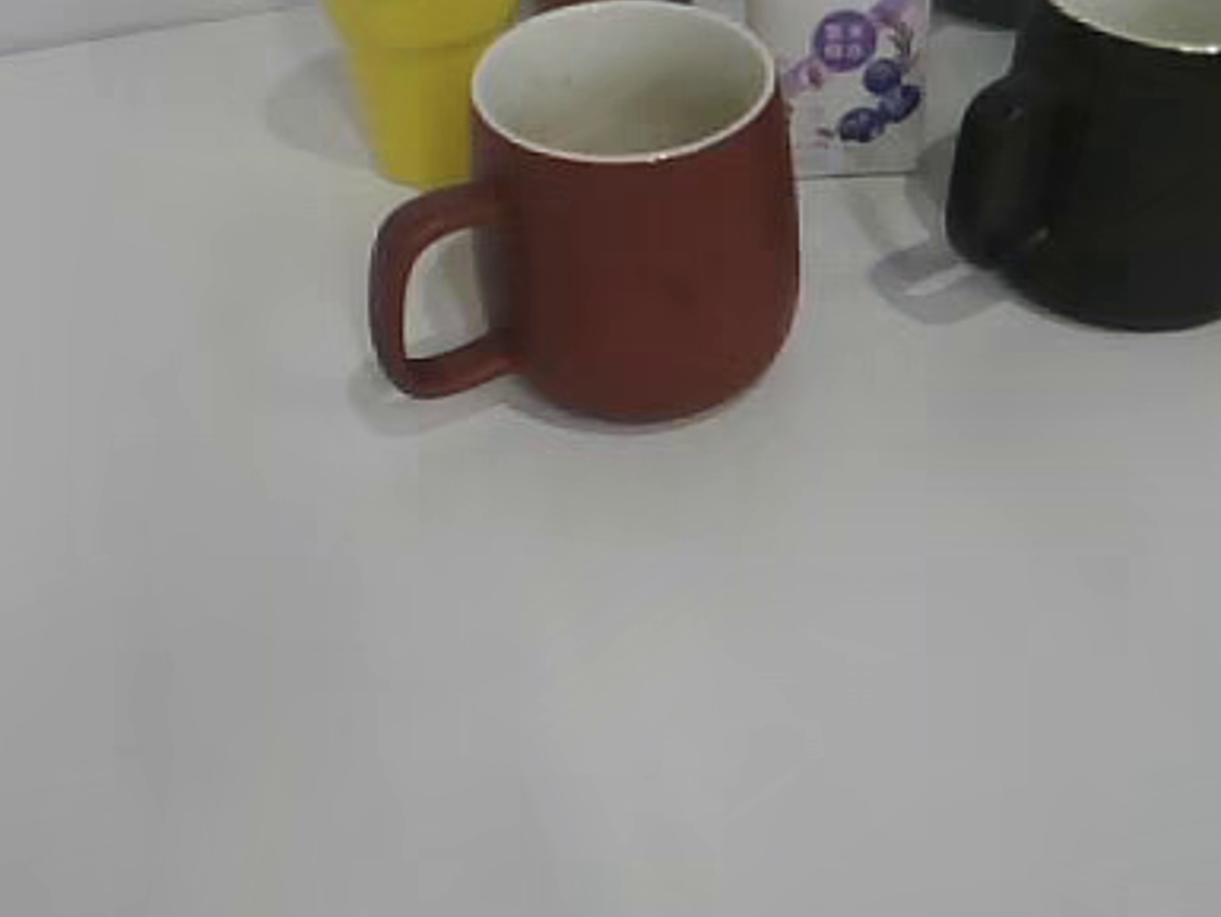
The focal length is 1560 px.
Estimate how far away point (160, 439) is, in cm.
42.7
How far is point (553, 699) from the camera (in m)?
0.364
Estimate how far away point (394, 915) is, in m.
0.327
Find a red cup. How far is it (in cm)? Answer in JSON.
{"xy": [626, 220], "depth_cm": 38.6}
